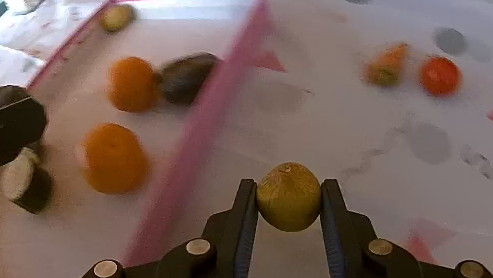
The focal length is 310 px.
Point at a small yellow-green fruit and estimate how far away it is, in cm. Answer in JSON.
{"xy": [288, 196], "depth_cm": 10.8}
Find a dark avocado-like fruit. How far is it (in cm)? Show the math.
Location: (187, 76)
Edges: (166, 101), (198, 53)
Span in pixels = √((198 − 166)² + (101 − 53)²) = 58 px
True span ≈ 3.8 cm
Distance from the camera = focal length × true span ÷ span in pixels = 310 × 3.8 ÷ 58 = 20.3 cm
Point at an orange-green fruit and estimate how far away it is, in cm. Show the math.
Location: (388, 63)
Edges: (371, 60), (404, 68)
Span in pixels = √((404 − 371)² + (68 − 60)²) = 34 px
True span ≈ 2.4 cm
Distance from the camera = focal length × true span ÷ span in pixels = 310 × 2.4 ÷ 34 = 21.9 cm
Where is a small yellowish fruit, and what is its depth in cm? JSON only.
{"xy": [117, 17], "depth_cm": 27.9}
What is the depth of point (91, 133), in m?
0.151
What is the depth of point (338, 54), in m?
0.235
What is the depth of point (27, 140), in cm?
9.9
